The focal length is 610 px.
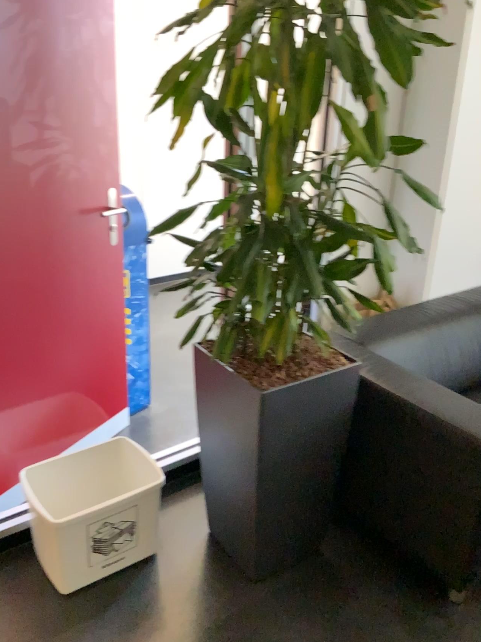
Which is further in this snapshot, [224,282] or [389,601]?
[389,601]

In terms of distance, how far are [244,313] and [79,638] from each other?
42.7 inches

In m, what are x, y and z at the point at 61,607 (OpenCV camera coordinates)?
(-0.56, 0.89, 1.90)

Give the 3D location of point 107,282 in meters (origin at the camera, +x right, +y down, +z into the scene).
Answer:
(-0.58, -0.17, 2.63)

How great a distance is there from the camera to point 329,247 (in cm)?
162

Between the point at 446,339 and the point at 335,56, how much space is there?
4.81 feet

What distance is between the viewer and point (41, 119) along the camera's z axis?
205 centimetres

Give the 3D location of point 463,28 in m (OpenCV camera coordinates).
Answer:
(0.86, -1.13, 2.34)

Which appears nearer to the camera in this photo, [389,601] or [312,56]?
[312,56]

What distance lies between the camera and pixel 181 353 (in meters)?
3.51

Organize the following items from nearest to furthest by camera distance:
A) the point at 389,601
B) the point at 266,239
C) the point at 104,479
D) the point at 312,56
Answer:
the point at 312,56 < the point at 266,239 < the point at 389,601 < the point at 104,479

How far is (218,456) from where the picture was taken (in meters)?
1.98

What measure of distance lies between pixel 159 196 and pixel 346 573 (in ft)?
10.4

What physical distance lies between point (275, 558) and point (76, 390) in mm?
1078

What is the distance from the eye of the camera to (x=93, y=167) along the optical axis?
2.36m

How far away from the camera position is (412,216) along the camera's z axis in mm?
2564

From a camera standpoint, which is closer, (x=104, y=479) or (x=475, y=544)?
(x=475, y=544)

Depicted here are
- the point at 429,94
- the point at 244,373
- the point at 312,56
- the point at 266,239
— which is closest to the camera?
the point at 312,56

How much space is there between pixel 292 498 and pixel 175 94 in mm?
1298

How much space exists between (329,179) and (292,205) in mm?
230

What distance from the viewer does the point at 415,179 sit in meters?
2.59

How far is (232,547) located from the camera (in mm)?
2032

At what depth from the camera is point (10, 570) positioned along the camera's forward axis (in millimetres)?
2037
